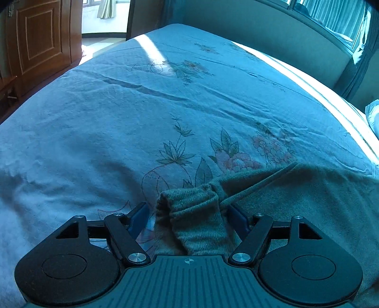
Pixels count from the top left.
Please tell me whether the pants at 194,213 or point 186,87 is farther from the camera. Point 186,87
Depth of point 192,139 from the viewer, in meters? 0.209 m
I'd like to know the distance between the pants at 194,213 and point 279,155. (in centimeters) 17.1 cm
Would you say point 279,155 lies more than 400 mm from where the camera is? No
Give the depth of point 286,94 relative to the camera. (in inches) 16.0 in
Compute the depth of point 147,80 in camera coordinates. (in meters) 0.271 m
